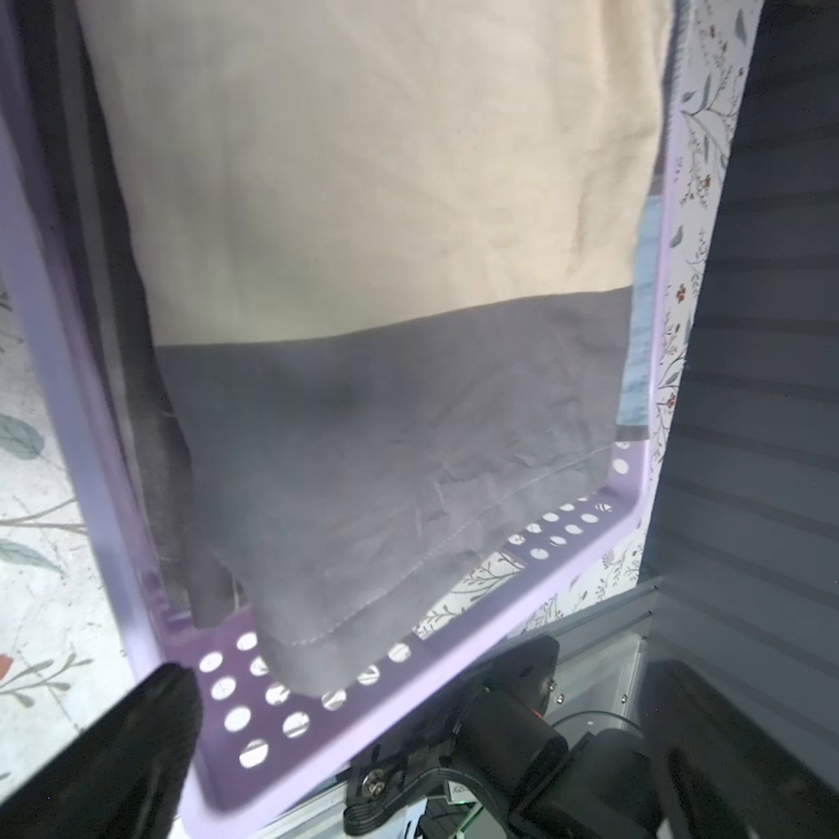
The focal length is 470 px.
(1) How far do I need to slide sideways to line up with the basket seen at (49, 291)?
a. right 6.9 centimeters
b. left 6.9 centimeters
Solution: b
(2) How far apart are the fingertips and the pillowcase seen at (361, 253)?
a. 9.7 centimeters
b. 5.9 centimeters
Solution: a
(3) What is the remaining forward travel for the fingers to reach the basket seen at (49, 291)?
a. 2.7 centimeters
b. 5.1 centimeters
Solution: a
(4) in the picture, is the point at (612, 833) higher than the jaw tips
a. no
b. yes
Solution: a
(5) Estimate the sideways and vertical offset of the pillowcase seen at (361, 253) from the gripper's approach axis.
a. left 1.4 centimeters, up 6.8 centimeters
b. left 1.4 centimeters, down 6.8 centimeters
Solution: a
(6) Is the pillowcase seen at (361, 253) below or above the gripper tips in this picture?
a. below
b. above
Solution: b
